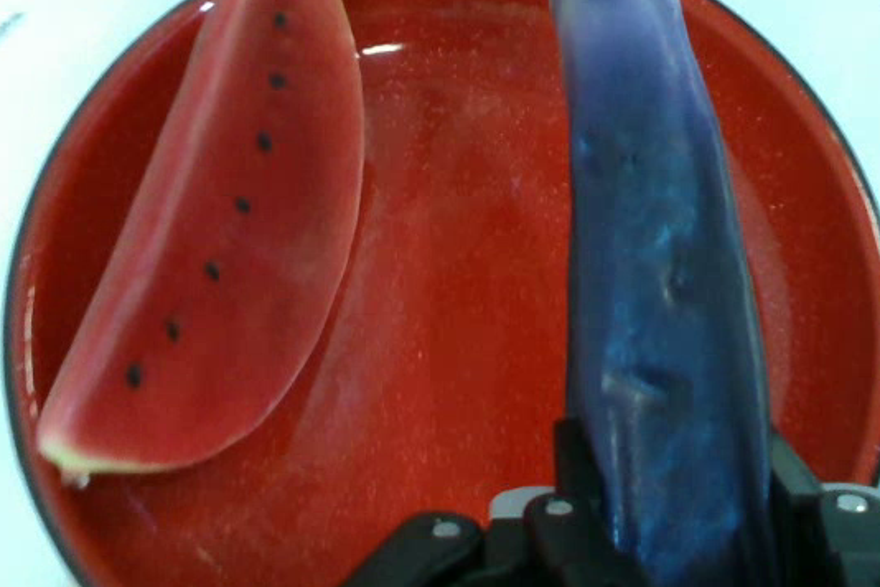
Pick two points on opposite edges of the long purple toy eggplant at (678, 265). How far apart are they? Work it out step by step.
Physical span ≈ 2.8 cm
Endpoints: (570, 272), (745, 262)
Apparent span = √((745 − 570)² + (272 − 262)²) = 175 px
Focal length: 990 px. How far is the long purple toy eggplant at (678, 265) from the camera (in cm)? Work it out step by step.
Depth = focal length × physical span ÷ apparent span = 990 × 2.8 ÷ 175 = 15.8 cm
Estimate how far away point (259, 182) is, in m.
0.257
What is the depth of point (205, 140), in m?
0.240
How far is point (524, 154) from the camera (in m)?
0.322
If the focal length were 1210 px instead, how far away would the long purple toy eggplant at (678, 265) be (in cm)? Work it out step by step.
Depth = focal length × physical span ÷ apparent span = 1210 × 2.8 ÷ 175 = 19.4 cm
